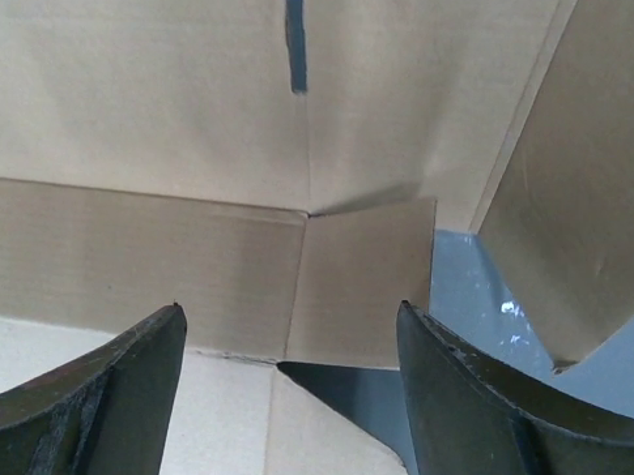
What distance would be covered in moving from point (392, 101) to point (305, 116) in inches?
1.10

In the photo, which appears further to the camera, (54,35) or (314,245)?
(314,245)

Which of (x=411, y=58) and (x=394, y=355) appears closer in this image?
(x=411, y=58)

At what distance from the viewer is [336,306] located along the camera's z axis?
0.610 ft

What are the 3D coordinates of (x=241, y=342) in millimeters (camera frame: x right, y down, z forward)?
(-30, 41, 199)

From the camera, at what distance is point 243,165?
7.32 inches

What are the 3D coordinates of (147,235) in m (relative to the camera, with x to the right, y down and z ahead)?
(-0.069, -0.001, 0.207)

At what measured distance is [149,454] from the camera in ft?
0.368

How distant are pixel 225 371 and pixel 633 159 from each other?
0.155m

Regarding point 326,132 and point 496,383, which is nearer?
point 496,383

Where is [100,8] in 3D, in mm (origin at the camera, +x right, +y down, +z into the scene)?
(-60, -63, 140)

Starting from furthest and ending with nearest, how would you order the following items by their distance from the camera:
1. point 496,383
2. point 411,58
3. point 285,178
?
1. point 285,178
2. point 411,58
3. point 496,383

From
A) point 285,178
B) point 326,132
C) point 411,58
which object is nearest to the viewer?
point 411,58

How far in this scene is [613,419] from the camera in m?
0.073

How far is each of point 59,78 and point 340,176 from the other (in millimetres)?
99

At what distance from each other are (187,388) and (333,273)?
7.7 cm

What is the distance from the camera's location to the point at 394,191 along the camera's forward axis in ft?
0.612

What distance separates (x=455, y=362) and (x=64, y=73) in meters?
0.145

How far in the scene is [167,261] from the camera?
20.6cm

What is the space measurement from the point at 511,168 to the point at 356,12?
7.2 cm

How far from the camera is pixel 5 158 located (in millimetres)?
202

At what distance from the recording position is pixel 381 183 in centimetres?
18.4

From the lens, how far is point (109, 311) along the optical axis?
208 mm
